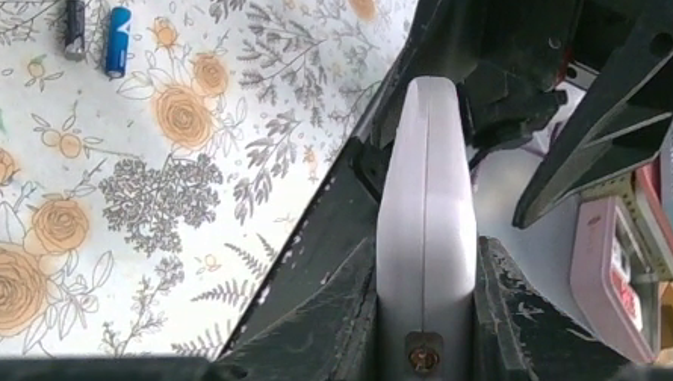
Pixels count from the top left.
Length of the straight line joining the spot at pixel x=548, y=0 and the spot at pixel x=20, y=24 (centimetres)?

Approximately 26.7 cm

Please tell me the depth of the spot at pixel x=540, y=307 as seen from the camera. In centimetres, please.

Approximately 9.4 cm

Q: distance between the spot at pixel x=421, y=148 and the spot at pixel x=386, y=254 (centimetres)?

Approximately 3.1 cm

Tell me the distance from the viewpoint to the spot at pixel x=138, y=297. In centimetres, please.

Approximately 36.8 cm

